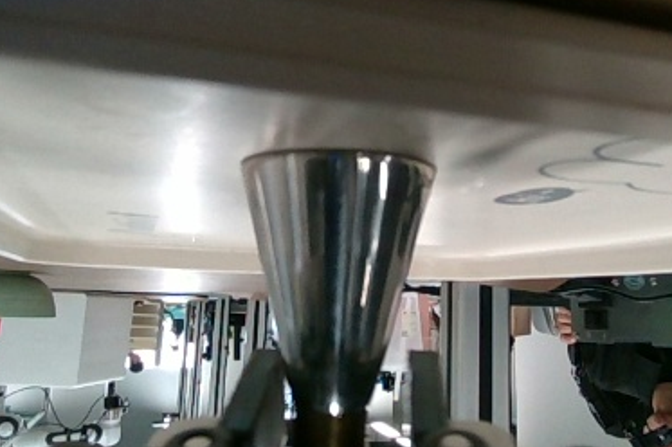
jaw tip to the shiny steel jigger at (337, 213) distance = 0.06 m
